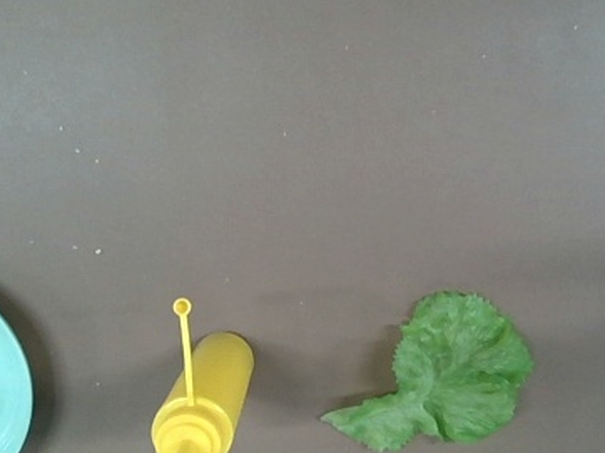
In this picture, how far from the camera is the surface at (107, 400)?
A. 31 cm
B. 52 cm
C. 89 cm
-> B. 52 cm
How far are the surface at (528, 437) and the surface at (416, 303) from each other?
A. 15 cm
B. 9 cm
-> A. 15 cm
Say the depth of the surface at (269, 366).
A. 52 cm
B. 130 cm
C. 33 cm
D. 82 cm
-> A. 52 cm
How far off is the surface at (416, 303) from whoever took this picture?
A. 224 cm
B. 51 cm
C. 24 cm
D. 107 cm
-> B. 51 cm
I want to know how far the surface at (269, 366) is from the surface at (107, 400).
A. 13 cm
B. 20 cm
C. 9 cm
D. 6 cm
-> A. 13 cm
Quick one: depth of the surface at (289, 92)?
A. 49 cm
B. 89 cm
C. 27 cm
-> A. 49 cm
